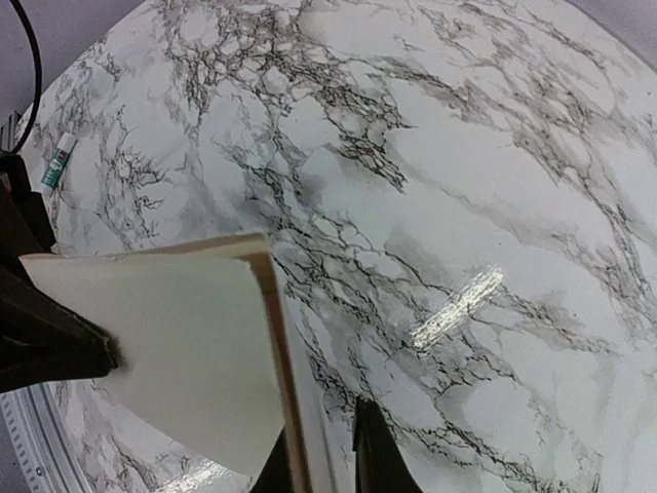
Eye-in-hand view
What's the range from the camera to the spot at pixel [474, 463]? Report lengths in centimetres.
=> Approximately 18.3 cm.
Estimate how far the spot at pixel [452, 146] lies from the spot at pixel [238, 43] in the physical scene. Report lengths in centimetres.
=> Approximately 25.7 cm.
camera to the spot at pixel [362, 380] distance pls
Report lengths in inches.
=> Approximately 8.5 in.
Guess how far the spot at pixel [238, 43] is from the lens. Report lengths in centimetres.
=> Approximately 34.1 cm.
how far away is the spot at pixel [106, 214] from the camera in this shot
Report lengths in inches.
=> Approximately 12.2 in.
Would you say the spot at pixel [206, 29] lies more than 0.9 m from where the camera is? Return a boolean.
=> False
